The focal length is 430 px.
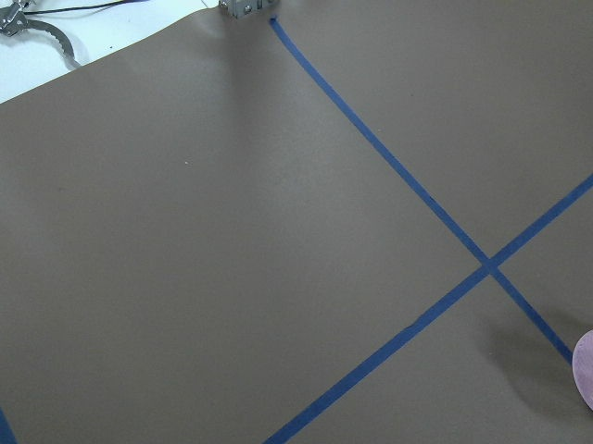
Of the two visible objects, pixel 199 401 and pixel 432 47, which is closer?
pixel 199 401

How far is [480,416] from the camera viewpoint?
1.154 ft

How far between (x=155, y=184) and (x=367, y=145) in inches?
8.35

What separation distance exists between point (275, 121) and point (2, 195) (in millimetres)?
261

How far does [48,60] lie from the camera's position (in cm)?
55.7

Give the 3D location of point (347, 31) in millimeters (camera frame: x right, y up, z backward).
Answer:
(59, 221, -494)

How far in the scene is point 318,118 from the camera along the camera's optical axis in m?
0.446

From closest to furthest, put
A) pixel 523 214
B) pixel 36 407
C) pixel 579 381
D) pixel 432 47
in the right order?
pixel 36 407, pixel 579 381, pixel 523 214, pixel 432 47

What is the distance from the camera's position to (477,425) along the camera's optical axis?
349 mm

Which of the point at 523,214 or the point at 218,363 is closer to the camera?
the point at 218,363

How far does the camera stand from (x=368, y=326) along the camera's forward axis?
0.371 meters

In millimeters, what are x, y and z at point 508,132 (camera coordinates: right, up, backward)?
(227, 98, -462)

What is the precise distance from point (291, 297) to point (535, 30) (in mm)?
446

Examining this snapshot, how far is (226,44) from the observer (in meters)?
0.470

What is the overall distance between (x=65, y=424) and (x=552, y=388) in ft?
1.298

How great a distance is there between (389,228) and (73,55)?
468mm

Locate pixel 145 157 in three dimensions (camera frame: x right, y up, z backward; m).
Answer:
(-0.144, 0.063, -0.411)

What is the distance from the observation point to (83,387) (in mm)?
334

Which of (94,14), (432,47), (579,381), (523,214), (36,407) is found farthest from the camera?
(94,14)

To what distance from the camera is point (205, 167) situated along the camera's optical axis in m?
0.413

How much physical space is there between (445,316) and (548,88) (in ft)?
1.000

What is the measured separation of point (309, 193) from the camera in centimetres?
41.3

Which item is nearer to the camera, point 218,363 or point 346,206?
point 218,363
